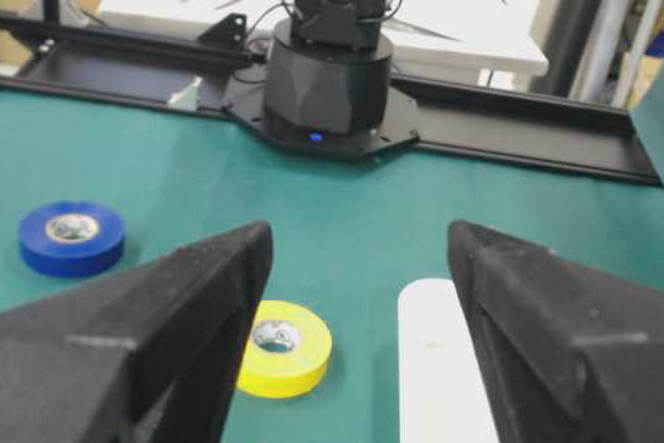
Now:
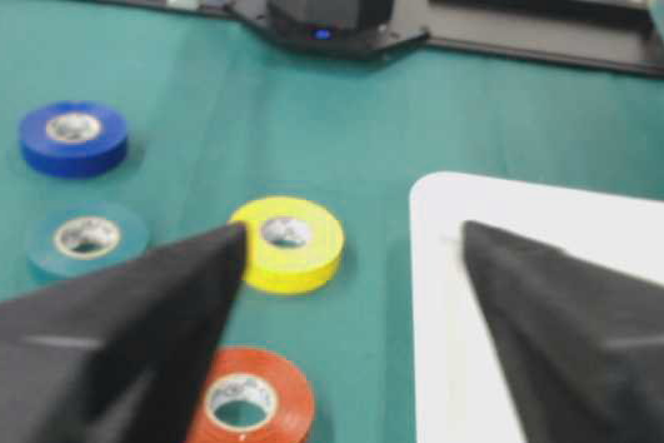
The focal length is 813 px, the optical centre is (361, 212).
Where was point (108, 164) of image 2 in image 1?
[106, 264]
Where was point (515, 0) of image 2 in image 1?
[501, 105]
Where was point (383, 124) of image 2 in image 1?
[372, 226]
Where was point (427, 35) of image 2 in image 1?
[416, 139]
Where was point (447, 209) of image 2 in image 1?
[434, 313]
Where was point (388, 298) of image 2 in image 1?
[375, 403]
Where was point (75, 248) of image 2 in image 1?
hidden
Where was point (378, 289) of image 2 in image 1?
[365, 394]
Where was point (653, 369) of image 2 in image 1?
on the gripper
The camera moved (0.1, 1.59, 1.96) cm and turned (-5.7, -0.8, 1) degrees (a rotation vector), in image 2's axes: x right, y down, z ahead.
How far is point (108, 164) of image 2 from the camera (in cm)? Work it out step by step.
Same point in image 1: (106, 264)
Lens distortion: small
Without the rotation = (106, 264) rotated by (5.7, 0.8, -1) degrees = (119, 187)
Disparity in y = 187 - 164 = 23 px
Pixels from centre = 187 - 212 = -25 px
Depth = (focal length * move down - pixels from centre * move ahead) / disparity = (813 * 1.59 - (-25) * 1.96) / 23 = (1292.67 - (-49)) / 23 = 1341.67 / 23 = 58.3 cm
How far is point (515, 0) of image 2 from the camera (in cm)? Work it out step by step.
Same point in image 1: (501, 105)
Lens distortion: small
Without the rotation = (501, 105) rotated by (5.7, 0.8, -1) degrees = (513, 18)
Disparity in y = 18 - 0 = 18 px
Pixels from centre = 18 - 212 = -194 px
Depth = (focal length * move down - pixels from centre * move ahead) / disparity = (813 * 1.59 - (-194) * 1.96) / 18 = (1292.67 - (-380.24)) / 18 = 1672.91 / 18 = 92.9 cm
